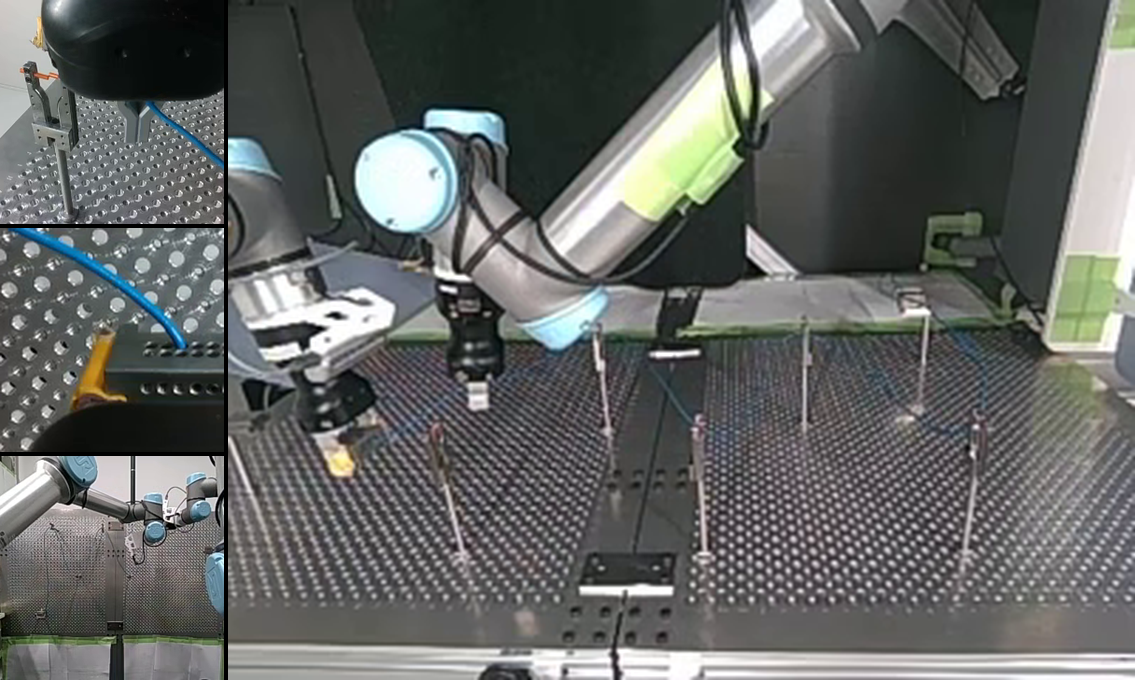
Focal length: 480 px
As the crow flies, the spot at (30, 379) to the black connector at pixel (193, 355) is 8.4 inches.
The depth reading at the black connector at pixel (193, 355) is 4.7 inches.
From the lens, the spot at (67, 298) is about 11.7 inches away.
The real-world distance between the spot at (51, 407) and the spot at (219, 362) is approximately 8.8 inches.
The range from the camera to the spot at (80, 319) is 11.7 inches.
